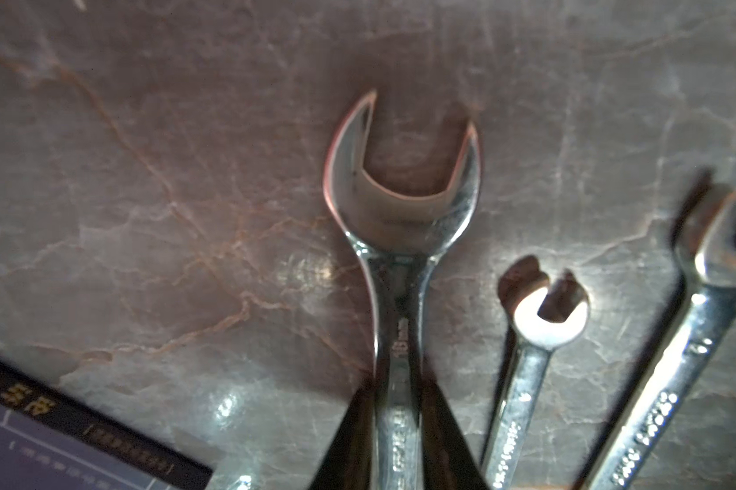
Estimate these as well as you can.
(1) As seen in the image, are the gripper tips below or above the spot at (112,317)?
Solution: below
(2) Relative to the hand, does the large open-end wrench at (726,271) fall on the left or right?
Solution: right
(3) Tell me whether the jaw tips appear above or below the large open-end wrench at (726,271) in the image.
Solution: below
